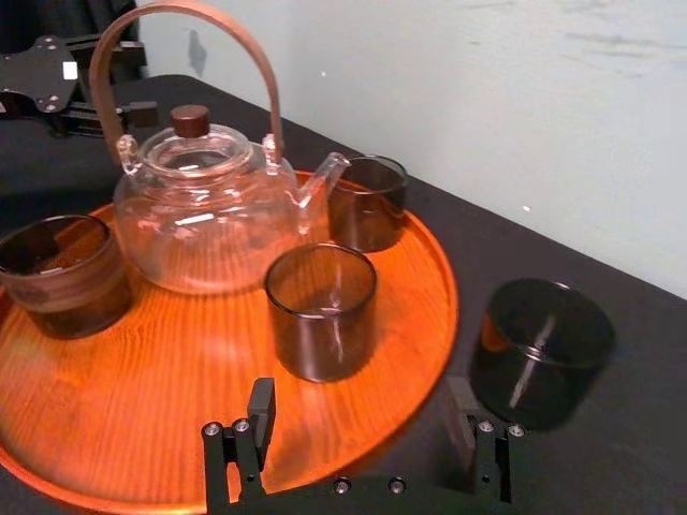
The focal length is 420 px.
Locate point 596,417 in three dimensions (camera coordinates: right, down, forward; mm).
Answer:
(145, 89, 243)

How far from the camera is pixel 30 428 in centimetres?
23.3

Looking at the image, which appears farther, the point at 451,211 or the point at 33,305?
the point at 451,211

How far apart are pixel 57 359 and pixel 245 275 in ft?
0.43

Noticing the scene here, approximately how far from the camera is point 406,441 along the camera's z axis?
0.23 m

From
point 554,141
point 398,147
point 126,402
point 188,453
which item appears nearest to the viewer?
point 188,453

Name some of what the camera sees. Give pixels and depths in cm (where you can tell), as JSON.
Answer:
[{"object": "glass teapot", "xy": [205, 205]}, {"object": "dark smoked glass", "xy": [320, 309]}, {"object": "round wooden tray", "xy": [184, 398], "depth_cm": 24.9}]

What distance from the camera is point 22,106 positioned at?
1.003 feet

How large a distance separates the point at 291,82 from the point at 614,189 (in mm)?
438

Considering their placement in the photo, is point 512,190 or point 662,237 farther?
point 512,190

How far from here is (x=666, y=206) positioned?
1.049 ft

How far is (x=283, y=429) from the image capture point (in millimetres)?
234

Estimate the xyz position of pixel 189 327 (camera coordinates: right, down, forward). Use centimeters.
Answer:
(-10.9, 4.4, 29.3)

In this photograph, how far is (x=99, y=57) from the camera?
25.4 centimetres

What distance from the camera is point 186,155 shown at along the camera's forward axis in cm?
29.1

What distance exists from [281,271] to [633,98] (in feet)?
0.93

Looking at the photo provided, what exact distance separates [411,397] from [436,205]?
23.9 cm

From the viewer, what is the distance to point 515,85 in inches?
14.35
